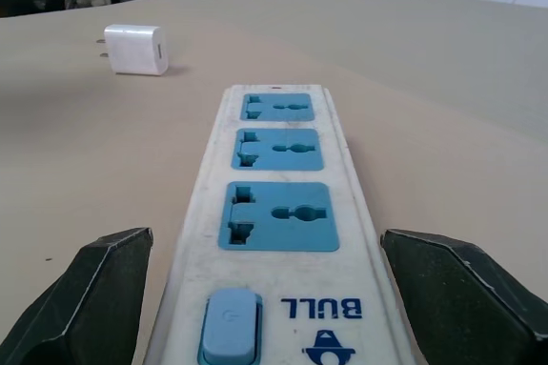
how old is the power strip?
can't tell from the photo

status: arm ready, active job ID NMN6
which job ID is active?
The active job ID is NMN6.

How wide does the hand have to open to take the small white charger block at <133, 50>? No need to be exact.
Side to side, the width of the small white charger block at <133, 50> is about 2 inches.

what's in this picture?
A white power strip with blue sockets sits between two dark gripper fingers on a beige surface, with a small white plug-in charger further back.

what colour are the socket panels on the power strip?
light blue

